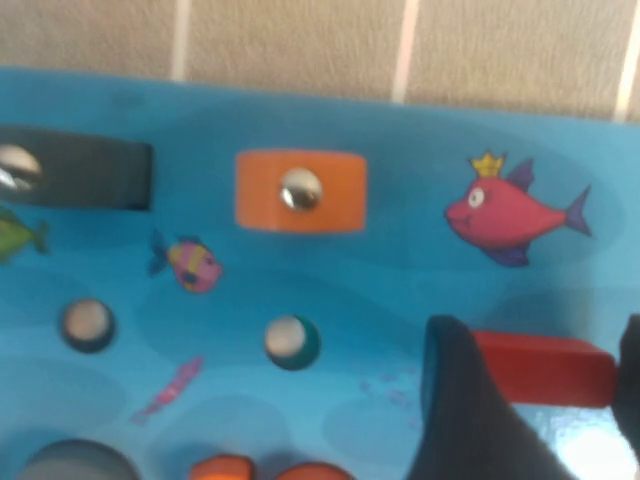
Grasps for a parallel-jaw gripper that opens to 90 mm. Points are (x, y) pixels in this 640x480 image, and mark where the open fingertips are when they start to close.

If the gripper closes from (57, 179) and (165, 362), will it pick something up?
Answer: No

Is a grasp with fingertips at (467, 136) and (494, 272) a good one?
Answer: No

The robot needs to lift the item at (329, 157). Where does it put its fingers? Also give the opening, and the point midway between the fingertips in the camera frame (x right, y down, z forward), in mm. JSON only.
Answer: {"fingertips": [[303, 274], [306, 101]], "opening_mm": 35, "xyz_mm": [-1, -12, 123]}

